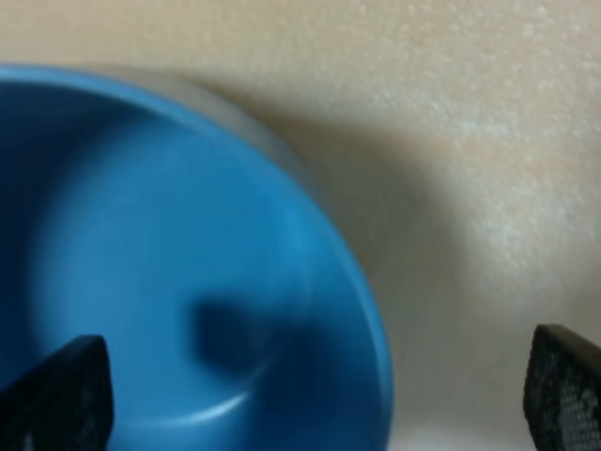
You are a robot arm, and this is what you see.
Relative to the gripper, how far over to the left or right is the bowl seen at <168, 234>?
Left: 3.5cm.
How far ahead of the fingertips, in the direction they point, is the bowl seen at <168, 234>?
3.5cm.
